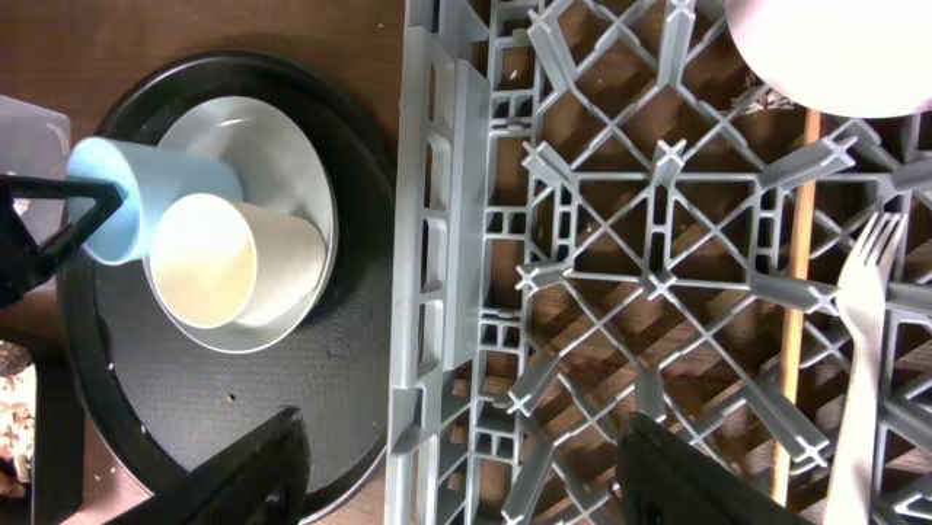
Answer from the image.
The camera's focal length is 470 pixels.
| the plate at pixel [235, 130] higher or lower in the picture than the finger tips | higher |
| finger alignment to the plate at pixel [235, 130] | 6.9 inches to the left, 0.5 inches up |
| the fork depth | 8.4 inches |
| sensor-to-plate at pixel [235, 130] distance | 14.1 inches |
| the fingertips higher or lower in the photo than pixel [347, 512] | higher |
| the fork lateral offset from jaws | 7.1 inches to the right |
